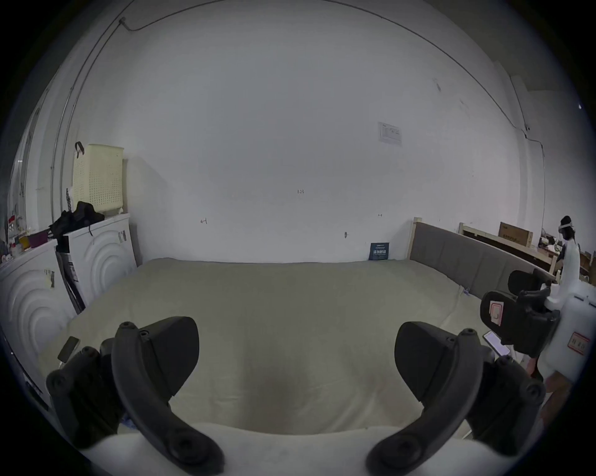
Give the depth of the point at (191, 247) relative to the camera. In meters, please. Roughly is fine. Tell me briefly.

The point at (191, 247) lies at roughly 1.10 metres from the camera.

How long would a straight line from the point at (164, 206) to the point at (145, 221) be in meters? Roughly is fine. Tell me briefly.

The distance of the point at (164, 206) from the point at (145, 221) is about 0.23 metres.

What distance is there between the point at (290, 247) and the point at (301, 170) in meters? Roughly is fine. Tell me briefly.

The point at (301, 170) lies at a distance from the point at (290, 247) of about 0.52 metres.

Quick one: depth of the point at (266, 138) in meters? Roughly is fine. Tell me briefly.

The point at (266, 138) appears at a camera distance of 1.00 metres.

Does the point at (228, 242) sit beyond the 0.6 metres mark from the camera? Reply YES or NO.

YES

